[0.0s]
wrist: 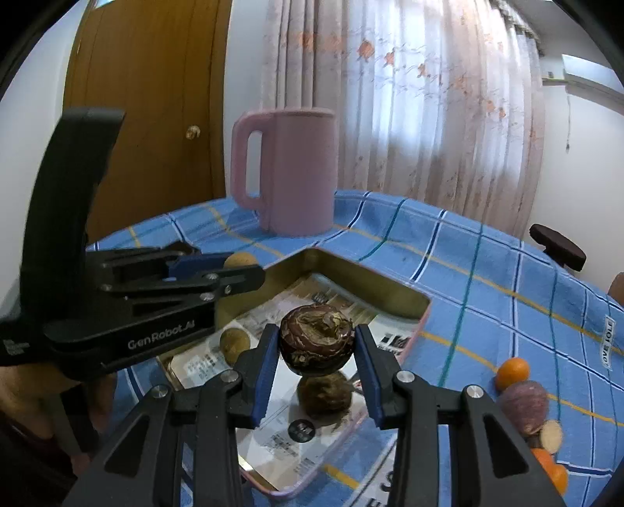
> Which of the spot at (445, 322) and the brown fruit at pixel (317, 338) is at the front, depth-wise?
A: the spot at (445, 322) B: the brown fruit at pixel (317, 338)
B
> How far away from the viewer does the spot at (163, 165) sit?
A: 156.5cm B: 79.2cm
B
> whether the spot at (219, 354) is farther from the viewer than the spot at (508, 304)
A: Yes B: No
B
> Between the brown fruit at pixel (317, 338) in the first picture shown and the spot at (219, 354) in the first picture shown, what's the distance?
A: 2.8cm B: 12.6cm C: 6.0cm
B
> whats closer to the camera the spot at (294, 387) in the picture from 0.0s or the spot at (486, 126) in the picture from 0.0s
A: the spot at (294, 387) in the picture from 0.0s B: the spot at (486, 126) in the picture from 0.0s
A
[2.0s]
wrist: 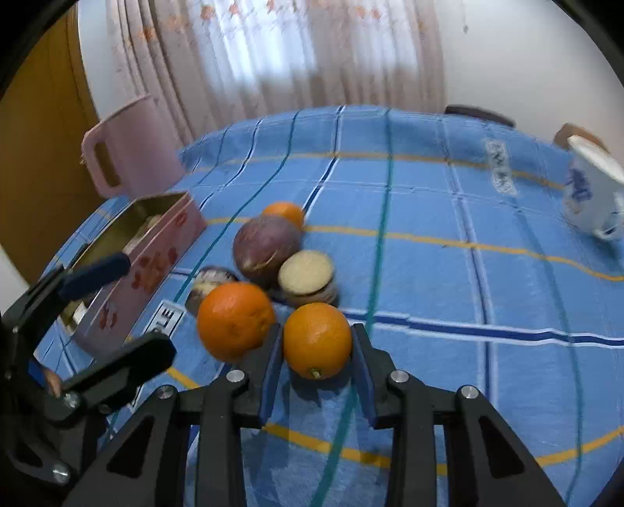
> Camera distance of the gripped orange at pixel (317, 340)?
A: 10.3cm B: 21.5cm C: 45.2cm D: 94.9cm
A
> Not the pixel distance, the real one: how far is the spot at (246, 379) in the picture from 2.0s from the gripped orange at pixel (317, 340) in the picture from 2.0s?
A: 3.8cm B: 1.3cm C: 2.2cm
A
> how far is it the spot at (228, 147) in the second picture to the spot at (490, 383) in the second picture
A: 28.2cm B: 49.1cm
B
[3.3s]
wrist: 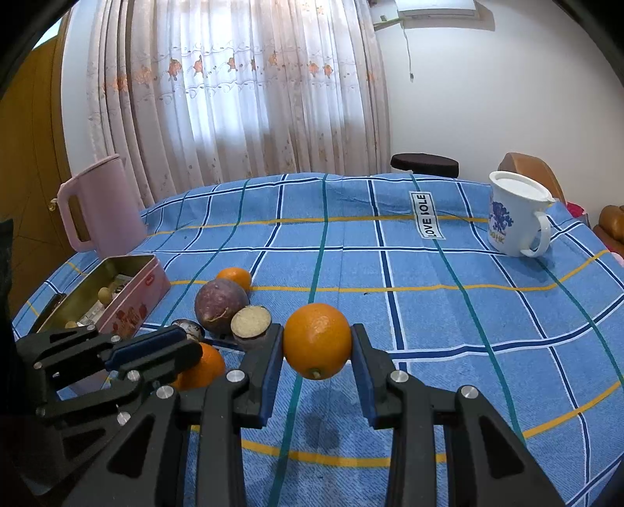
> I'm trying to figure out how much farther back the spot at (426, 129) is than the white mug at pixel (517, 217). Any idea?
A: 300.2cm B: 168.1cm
B
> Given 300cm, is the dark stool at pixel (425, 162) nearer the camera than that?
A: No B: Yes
B
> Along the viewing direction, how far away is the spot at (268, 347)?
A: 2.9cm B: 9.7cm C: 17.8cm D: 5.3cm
B
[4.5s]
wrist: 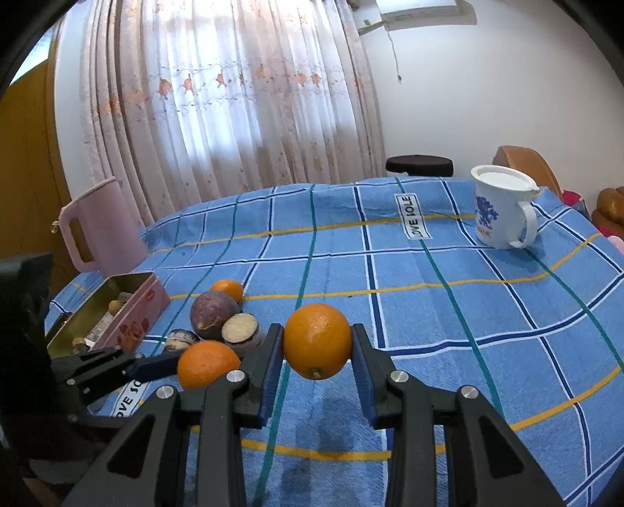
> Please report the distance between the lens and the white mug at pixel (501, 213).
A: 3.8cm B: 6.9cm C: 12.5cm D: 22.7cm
D
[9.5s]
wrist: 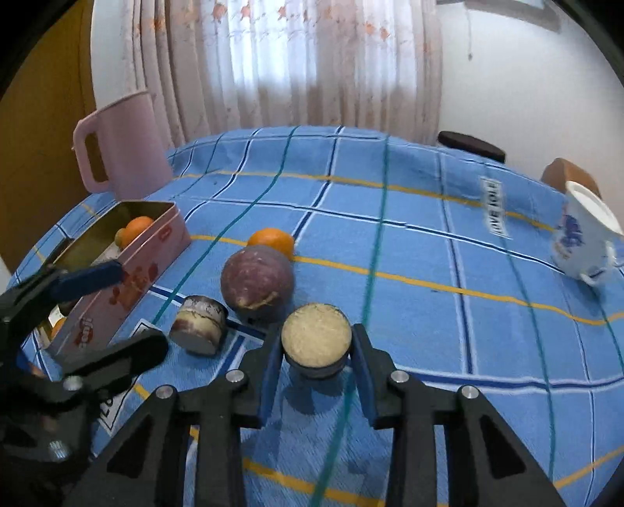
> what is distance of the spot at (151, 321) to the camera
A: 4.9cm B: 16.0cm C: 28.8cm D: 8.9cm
B
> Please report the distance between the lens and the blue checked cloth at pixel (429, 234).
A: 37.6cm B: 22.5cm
B
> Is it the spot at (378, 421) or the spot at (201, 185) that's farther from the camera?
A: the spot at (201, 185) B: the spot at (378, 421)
A
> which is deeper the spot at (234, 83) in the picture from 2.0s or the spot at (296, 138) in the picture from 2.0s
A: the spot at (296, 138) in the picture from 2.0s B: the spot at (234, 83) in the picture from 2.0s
B
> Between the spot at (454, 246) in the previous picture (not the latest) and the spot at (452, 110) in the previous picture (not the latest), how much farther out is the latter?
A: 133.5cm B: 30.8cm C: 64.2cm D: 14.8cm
A
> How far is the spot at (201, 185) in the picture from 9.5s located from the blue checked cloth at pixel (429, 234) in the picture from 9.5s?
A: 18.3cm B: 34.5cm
B
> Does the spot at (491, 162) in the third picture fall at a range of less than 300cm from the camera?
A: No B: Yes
B
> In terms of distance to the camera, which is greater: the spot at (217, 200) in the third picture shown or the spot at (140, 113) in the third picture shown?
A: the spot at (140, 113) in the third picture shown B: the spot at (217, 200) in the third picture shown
A
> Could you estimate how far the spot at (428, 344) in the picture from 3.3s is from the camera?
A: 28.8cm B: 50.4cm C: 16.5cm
C
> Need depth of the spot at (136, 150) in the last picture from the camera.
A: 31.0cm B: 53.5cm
A
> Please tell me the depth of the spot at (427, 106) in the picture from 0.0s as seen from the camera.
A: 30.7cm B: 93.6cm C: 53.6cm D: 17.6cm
B
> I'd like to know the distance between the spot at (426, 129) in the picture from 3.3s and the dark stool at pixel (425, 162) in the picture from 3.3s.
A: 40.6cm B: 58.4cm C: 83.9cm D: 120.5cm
B
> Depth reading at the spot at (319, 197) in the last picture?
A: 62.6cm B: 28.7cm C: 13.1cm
B
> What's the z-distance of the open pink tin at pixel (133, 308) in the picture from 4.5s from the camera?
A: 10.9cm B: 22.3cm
B
